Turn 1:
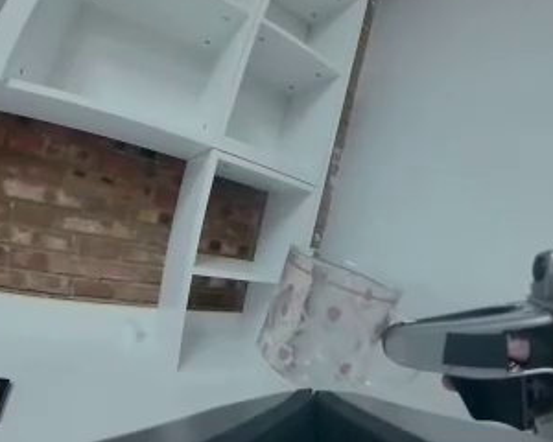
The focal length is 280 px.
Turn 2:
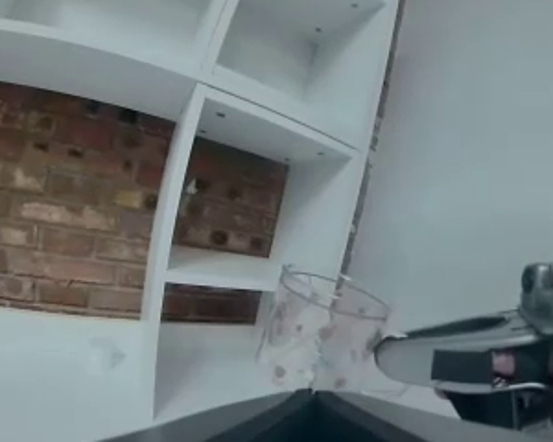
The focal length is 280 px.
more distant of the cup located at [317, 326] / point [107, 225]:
point [107, 225]
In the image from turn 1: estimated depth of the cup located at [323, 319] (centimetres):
15.7
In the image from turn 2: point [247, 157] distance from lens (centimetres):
71.4
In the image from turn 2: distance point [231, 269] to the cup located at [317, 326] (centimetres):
31.6
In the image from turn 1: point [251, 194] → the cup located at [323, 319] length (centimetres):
83.6
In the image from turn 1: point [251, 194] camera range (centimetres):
97.1
